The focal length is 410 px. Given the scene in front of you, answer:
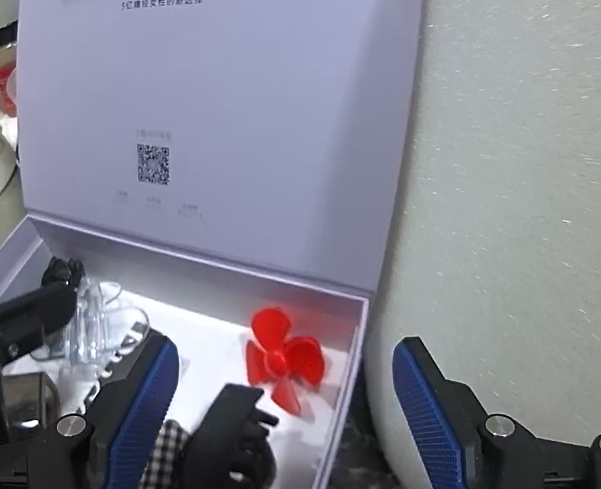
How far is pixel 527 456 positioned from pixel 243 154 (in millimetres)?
152

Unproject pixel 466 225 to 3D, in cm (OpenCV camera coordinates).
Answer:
(4.9, -0.5, 11.4)

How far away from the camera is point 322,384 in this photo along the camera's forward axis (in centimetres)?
21.2

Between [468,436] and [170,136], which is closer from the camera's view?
[468,436]

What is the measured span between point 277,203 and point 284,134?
30 millimetres

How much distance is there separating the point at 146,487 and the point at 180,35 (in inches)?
7.86

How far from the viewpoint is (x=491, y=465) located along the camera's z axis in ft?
0.228

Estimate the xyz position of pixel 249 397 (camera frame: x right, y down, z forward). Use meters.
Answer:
(-0.019, 0.059, 0.151)

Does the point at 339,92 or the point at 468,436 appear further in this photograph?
the point at 339,92

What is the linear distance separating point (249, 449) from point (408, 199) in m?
0.117

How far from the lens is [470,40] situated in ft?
0.324

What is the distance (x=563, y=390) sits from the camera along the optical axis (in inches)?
3.31

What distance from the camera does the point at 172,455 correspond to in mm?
164

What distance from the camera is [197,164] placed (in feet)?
0.591

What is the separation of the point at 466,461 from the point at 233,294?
0.161m

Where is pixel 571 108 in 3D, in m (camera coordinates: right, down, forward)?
(0.055, -0.027, 0.067)

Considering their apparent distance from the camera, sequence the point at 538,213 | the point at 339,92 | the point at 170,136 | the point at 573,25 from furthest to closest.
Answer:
the point at 170,136
the point at 339,92
the point at 538,213
the point at 573,25

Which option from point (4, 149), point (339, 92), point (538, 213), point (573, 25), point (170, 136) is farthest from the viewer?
point (4, 149)

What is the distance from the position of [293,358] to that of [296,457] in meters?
0.052

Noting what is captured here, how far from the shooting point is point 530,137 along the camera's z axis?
81mm

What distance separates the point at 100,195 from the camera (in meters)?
0.204

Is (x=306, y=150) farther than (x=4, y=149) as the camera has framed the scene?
No

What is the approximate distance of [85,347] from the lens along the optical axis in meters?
0.203
